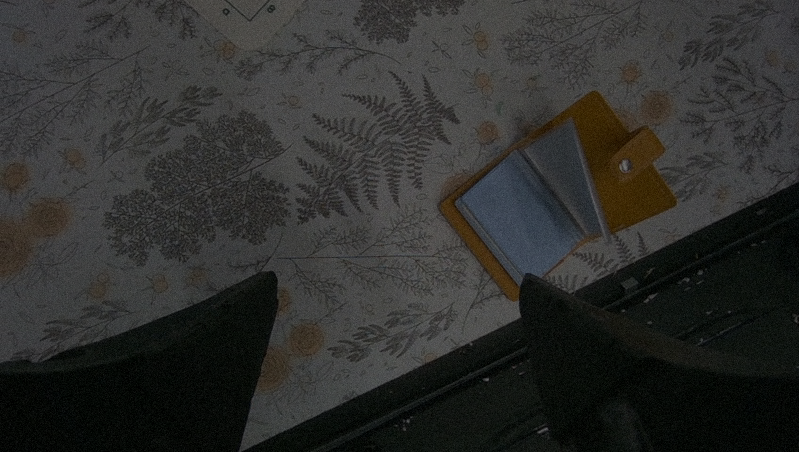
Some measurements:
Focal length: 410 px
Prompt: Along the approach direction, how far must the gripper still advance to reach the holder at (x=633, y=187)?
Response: 13.1 centimeters

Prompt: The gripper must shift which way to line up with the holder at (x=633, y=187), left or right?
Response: right

